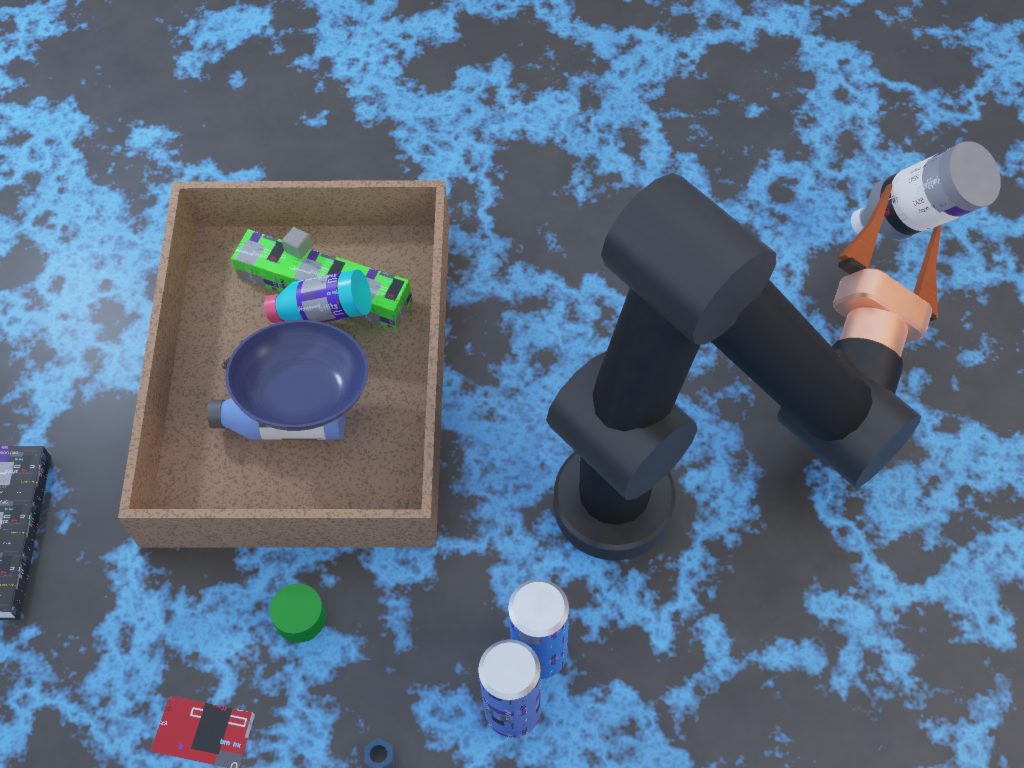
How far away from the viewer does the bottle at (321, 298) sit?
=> The bottle at (321, 298) sits about 1.42 meters away.
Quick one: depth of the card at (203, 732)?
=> Close to 1.28 meters.
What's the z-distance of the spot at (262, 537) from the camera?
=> 1.34 meters from the camera.
